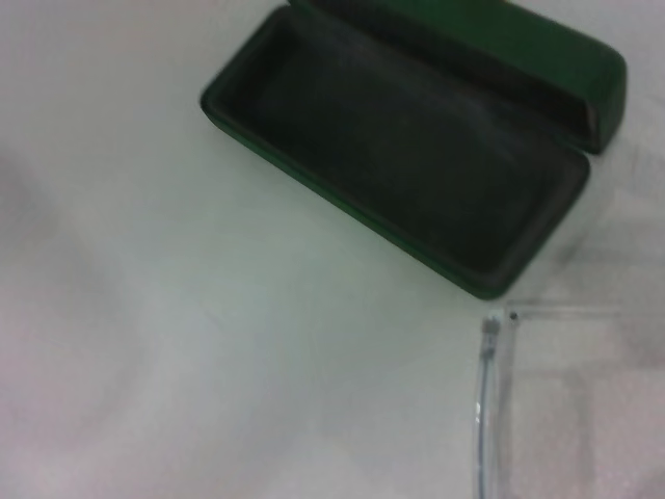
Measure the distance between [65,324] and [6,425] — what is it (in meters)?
0.049

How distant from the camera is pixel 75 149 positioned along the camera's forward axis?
31.7 cm

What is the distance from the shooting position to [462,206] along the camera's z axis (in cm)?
25.1

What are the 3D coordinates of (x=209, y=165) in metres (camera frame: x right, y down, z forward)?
(-0.061, -0.041, 0.297)

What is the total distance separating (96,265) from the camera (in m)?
0.292

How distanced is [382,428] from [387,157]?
11.0cm

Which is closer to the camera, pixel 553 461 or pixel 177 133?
pixel 553 461

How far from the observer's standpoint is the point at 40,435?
0.270 metres

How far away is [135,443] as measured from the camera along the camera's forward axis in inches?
10.19

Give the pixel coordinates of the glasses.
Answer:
[486, 406]

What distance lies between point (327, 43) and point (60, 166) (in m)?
0.146

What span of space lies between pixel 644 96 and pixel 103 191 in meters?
0.245

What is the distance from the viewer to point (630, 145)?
25.4 centimetres

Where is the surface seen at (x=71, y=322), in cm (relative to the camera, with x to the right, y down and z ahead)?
(-12.0, 3.1, 28.5)

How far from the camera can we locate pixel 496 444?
229 millimetres

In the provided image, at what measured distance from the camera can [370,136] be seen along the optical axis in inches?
10.68

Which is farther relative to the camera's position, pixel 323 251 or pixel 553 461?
pixel 323 251

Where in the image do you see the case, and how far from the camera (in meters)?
(416, 157), 0.263 meters

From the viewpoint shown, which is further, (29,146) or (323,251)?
(29,146)
